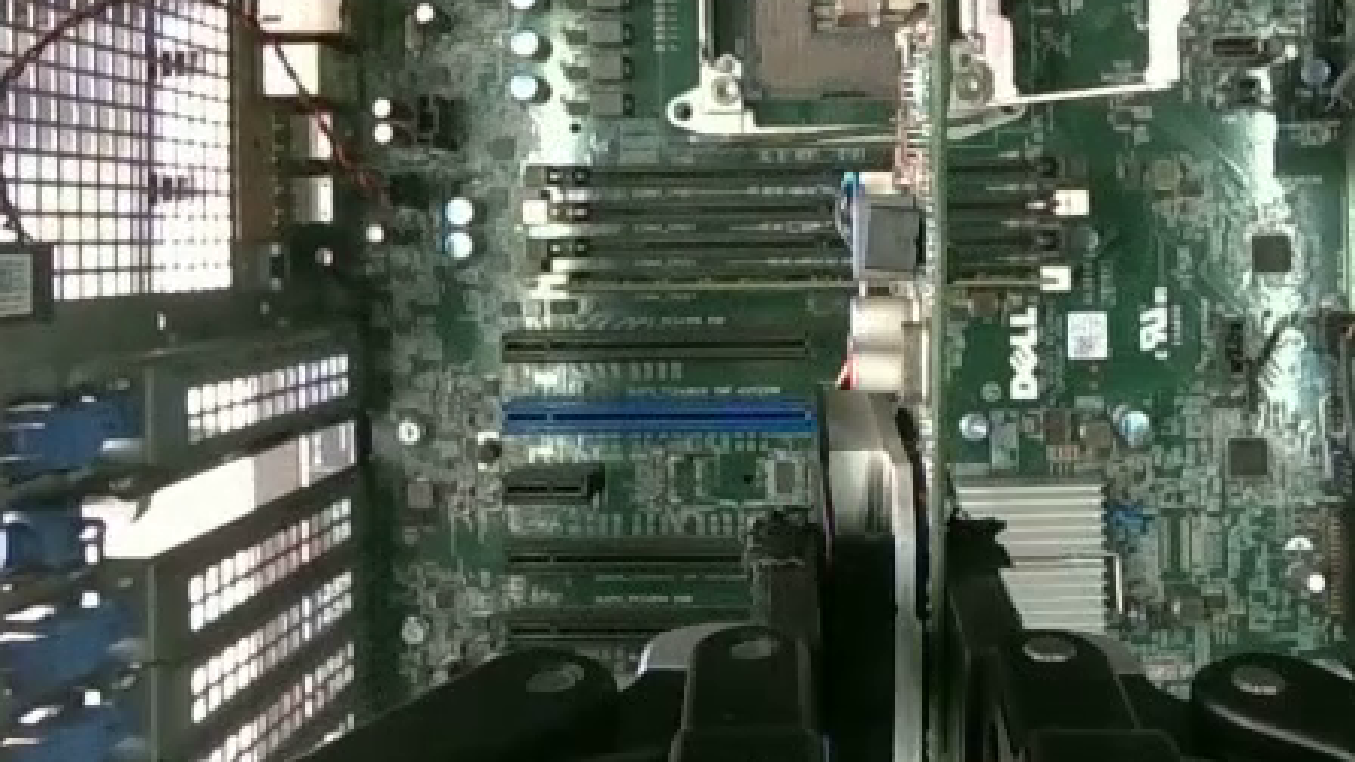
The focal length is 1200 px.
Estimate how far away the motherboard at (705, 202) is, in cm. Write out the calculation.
Real size ≈ 29.7 cm
Endpoints: (298, 212), (1341, 187)
Apparent size = √((1341 - 298)² + (212 - 187)²) = 1043 px
Depth = focal length × real size / apparent size = 1200 × 29.7 / 1043 = 34.2 cm
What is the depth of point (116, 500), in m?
0.243
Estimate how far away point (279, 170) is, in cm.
33.6
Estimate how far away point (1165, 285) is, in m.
0.341
